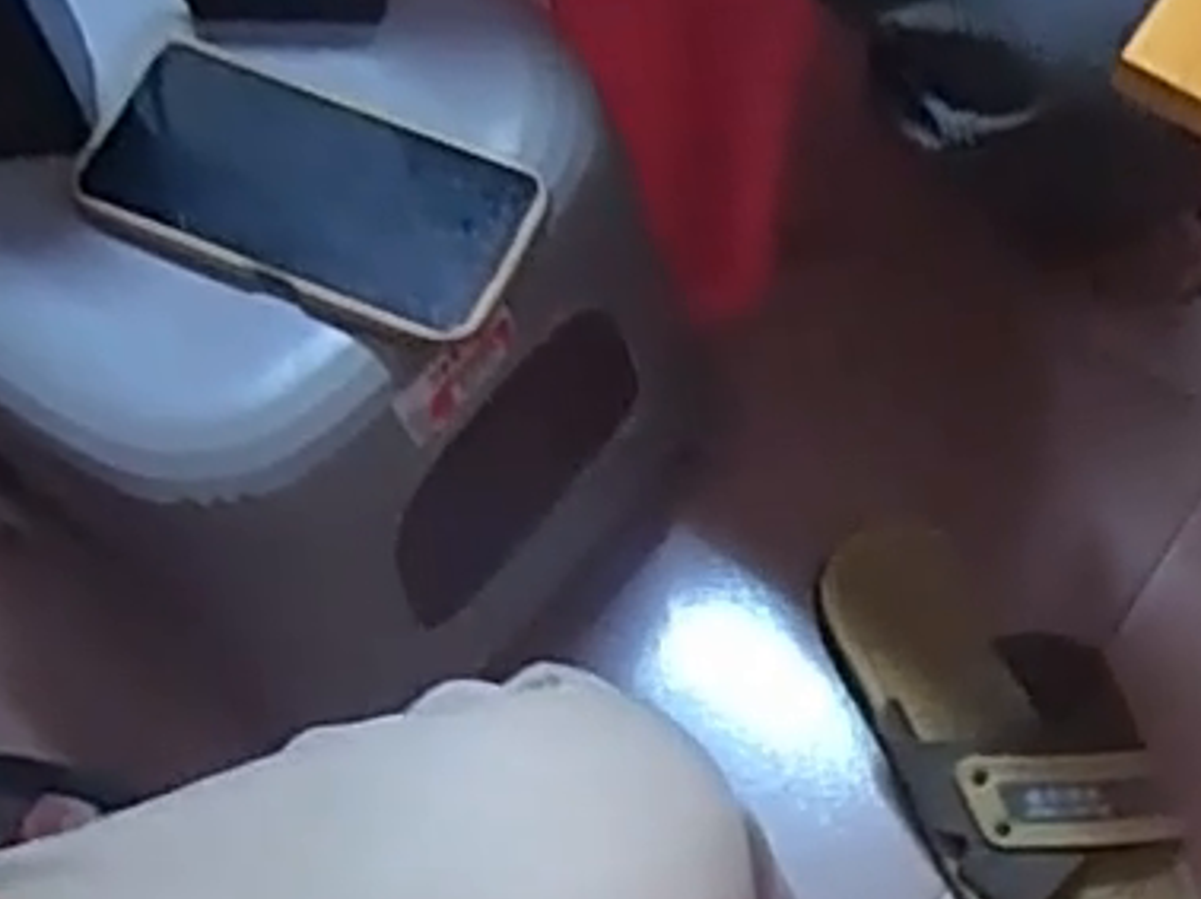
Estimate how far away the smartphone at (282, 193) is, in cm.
68.0
